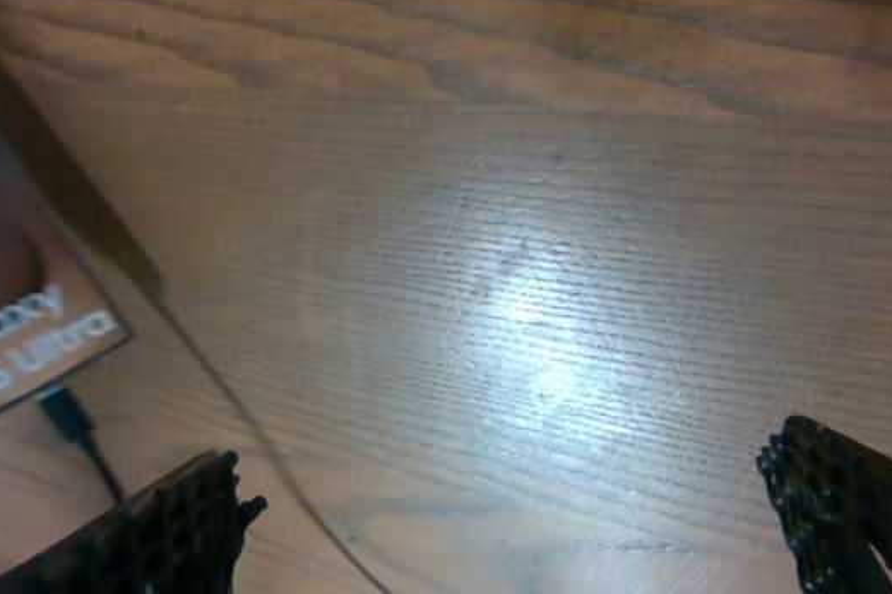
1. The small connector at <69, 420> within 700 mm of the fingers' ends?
yep
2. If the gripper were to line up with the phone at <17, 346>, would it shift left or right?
Left, I think.
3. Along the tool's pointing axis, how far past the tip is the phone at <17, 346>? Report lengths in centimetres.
Roughly 11.5 cm.
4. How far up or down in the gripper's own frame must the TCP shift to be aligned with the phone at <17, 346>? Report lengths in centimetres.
You'd move 4.2 cm down.
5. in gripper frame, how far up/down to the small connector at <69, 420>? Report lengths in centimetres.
Move 13.8 cm down.
